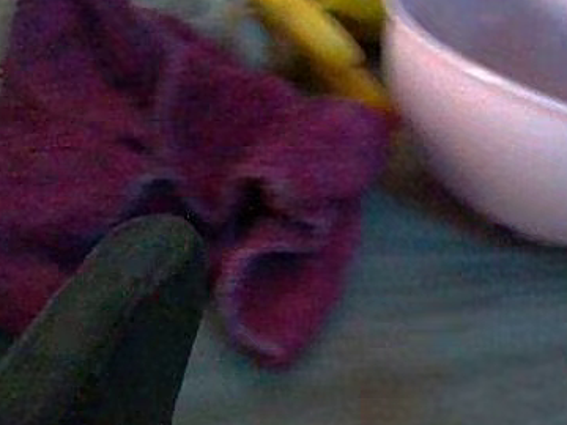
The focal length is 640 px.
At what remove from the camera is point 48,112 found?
17.7cm

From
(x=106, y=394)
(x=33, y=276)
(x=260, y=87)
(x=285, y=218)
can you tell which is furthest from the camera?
(x=260, y=87)

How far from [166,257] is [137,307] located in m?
0.012

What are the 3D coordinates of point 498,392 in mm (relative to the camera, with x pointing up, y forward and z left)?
(-46, 157, -55)

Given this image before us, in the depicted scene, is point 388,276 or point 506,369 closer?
point 506,369

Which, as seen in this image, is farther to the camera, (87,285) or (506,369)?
(506,369)

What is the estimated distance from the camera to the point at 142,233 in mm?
90

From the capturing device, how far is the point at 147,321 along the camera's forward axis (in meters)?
0.077

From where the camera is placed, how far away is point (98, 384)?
0.214 feet

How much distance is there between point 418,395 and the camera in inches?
6.07

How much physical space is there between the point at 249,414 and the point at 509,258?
10.5 centimetres

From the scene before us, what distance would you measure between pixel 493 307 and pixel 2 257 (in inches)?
5.11

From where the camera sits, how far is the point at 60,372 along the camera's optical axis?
0.064m

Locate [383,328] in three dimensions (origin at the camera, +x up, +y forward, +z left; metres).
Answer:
(-0.032, 0.172, -0.028)

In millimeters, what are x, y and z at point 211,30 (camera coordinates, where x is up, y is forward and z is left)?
(72, 259, 27)

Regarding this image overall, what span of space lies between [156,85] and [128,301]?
5.00 inches

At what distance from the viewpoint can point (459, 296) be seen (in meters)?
0.186

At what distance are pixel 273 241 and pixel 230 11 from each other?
0.133 metres

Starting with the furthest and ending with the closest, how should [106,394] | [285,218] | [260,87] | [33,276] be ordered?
1. [260,87]
2. [285,218]
3. [33,276]
4. [106,394]

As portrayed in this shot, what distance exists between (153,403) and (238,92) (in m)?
0.138

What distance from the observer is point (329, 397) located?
15.1 cm

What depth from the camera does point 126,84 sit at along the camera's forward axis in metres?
0.190

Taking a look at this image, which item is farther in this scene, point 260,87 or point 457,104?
point 260,87
